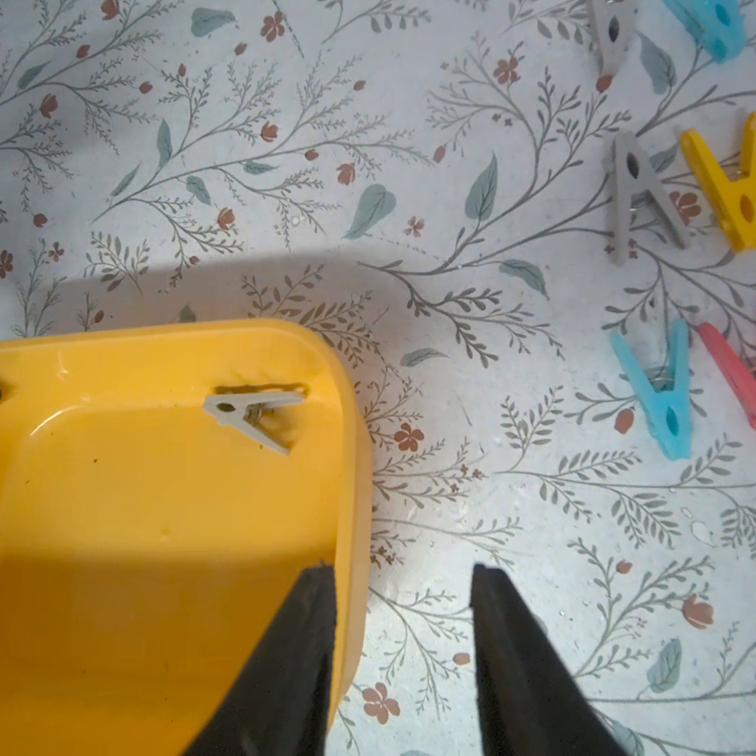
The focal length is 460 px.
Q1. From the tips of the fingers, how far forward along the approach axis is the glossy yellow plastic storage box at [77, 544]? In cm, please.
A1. Close to 12.0 centimeters.

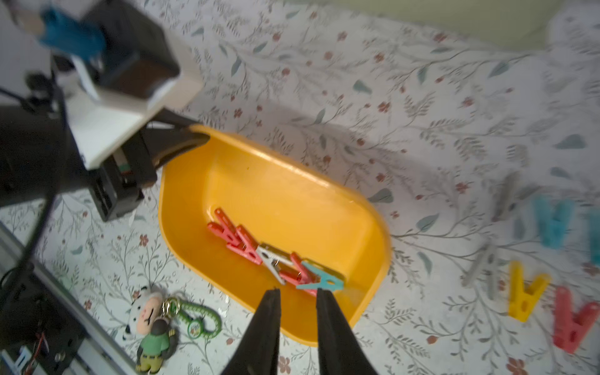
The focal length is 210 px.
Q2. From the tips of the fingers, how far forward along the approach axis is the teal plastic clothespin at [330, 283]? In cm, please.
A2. Close to 12.0 centimeters.

